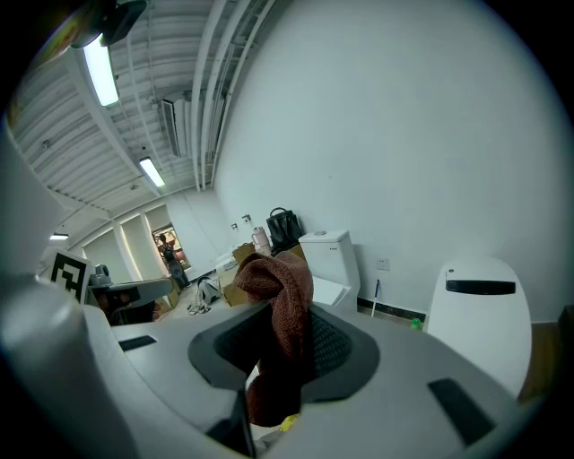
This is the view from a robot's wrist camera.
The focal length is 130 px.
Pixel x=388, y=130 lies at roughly 45.2 cm from the camera.
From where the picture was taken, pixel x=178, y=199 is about 322.2 cm away.
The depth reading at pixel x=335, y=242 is 72.0 cm.
